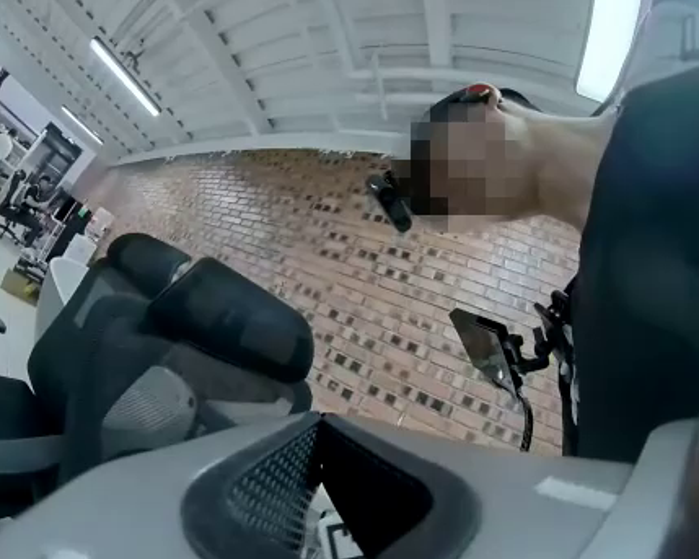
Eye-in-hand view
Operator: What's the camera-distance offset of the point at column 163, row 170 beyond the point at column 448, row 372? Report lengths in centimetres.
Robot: 164 cm.
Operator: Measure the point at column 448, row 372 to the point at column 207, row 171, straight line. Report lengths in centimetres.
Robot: 269 cm.
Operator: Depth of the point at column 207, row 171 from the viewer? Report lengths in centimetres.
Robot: 219 cm.
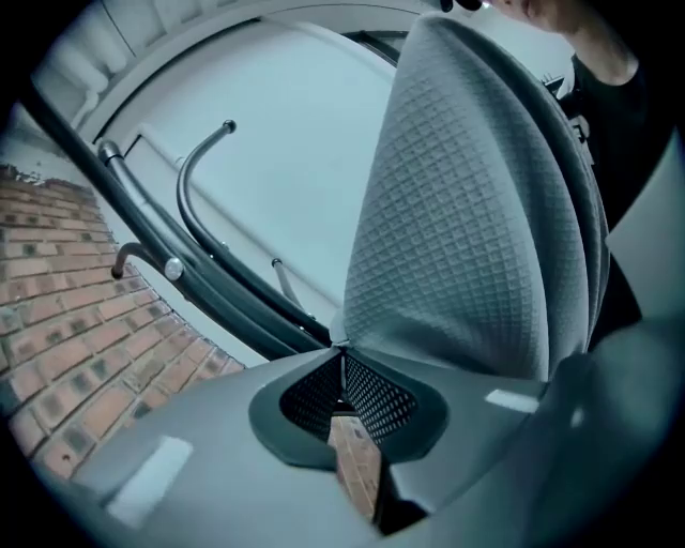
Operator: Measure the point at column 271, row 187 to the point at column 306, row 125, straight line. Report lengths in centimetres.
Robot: 27 cm.
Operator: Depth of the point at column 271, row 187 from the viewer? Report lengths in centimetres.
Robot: 44 cm.
